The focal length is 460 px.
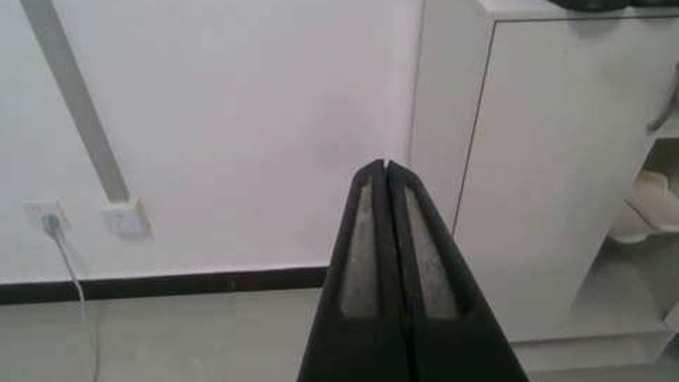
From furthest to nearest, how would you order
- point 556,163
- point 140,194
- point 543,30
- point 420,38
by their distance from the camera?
point 140,194 > point 420,38 > point 556,163 > point 543,30

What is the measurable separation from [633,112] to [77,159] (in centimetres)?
94.1

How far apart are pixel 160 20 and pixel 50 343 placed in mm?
799

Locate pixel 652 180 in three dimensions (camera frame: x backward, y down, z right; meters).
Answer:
(-0.910, -0.022, 0.631)

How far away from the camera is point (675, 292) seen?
0.925 meters

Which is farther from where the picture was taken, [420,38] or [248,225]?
[248,225]

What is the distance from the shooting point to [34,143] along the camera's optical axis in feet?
2.839

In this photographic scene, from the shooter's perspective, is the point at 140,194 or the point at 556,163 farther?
the point at 140,194

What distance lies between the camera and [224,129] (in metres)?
0.880

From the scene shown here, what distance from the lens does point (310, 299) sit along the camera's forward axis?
1.110 m

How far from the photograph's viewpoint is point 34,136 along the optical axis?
2.812 feet

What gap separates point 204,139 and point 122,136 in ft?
0.499

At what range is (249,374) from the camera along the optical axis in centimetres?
102.6

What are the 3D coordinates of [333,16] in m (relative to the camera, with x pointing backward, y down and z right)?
(-0.771, -0.293, -0.012)

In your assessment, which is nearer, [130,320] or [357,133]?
[357,133]

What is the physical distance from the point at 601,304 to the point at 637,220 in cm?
23.0

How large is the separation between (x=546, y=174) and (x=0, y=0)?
859 millimetres

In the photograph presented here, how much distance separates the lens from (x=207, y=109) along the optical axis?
0.853 meters

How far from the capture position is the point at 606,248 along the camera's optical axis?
3.531 ft

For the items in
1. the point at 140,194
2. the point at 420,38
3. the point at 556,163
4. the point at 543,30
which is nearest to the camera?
the point at 543,30

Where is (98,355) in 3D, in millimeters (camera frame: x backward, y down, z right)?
(-1046, 377, -553)

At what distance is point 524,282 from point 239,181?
0.586 m

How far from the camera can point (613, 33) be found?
50.7 cm
